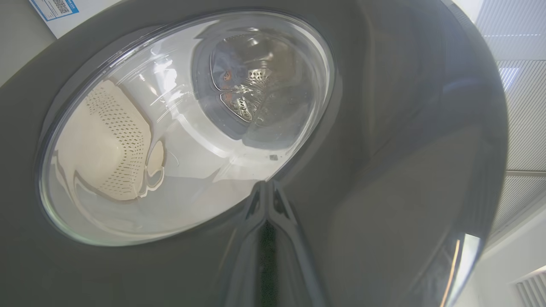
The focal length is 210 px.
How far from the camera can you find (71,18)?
0.390 metres
